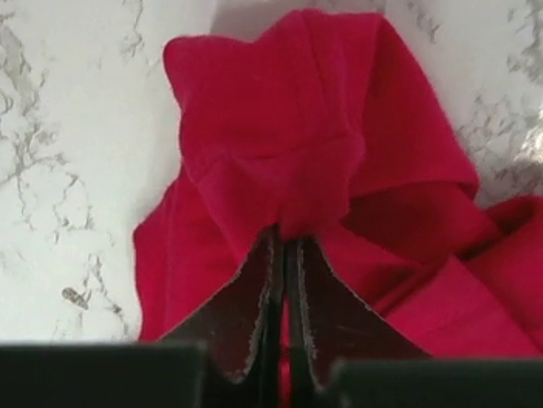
The 3D distance between the point at (x=84, y=112) and the point at (x=395, y=178) comes to 10 centimetres.
The point at (x=502, y=39) lies at roughly 15 centimetres from the camera.
From the look of it, the point at (x=177, y=155) is 18 centimetres from the camera.
Looking at the point at (x=85, y=243) and the point at (x=285, y=31), the camera sits closer to the point at (x=285, y=31).
The range from the camera to the point at (x=484, y=181) is 17 centimetres.
From the camera's viewpoint, the farther of the point at (x=84, y=112) and the point at (x=395, y=178) is the point at (x=84, y=112).
The point at (x=502, y=39) and the point at (x=85, y=243) are 15 centimetres apart.
